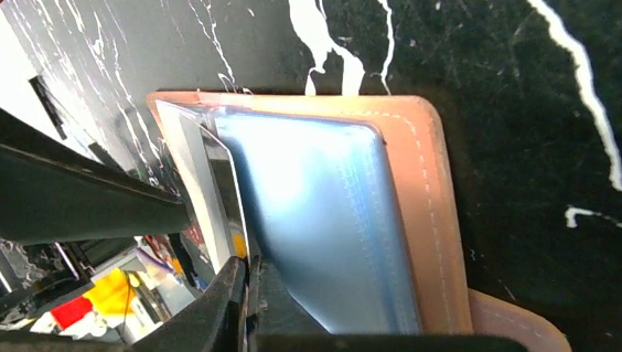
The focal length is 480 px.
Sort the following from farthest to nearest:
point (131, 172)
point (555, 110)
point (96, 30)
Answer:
point (131, 172), point (96, 30), point (555, 110)

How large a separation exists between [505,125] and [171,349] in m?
0.061

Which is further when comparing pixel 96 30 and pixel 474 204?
pixel 96 30

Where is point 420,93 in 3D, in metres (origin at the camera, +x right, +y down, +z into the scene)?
(0.018, -0.014, 0.083)

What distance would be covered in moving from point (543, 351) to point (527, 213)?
28 mm

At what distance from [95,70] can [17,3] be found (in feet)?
0.664

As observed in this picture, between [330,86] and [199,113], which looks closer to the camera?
[330,86]

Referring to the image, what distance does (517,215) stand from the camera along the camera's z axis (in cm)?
7.9

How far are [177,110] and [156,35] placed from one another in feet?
0.091

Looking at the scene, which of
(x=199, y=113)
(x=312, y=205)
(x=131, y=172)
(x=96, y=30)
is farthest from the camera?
(x=131, y=172)

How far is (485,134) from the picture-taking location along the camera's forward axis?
2.99 inches

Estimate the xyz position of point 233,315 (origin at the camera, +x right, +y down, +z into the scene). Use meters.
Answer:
(-0.016, 0.028, 0.093)

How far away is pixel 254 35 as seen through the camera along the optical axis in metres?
0.116

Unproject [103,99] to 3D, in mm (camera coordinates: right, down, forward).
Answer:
(-139, -51, 313)

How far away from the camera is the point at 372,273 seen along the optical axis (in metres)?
0.109

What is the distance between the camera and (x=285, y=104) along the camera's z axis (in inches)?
4.63

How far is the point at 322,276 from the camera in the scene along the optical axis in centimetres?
12.9

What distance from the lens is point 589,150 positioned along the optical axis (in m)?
0.064

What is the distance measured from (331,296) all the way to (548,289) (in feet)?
0.201

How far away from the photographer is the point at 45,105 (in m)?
0.646

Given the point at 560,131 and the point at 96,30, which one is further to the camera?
the point at 96,30

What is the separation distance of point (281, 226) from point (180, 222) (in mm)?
54

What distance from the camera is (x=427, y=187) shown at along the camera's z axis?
3.43 inches
